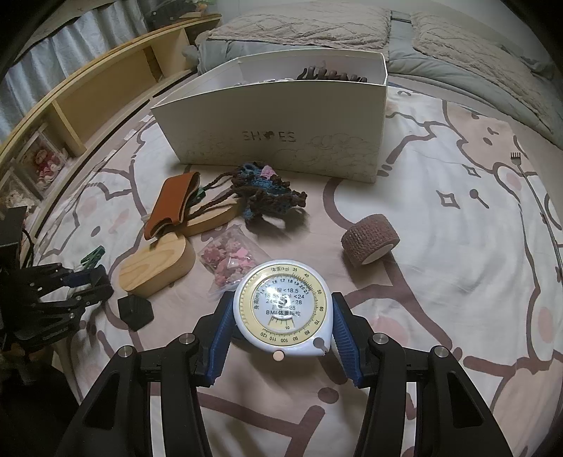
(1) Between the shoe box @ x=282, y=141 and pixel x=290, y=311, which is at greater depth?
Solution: The shoe box @ x=282, y=141
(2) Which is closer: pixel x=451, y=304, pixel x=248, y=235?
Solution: Pixel x=451, y=304
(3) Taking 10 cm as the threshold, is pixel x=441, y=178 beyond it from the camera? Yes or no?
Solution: Yes
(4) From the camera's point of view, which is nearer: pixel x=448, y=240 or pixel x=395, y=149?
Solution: Pixel x=448, y=240
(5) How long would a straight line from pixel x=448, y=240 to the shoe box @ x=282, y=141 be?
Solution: 20.7 cm
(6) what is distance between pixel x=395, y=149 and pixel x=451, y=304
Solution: 21.6 cm
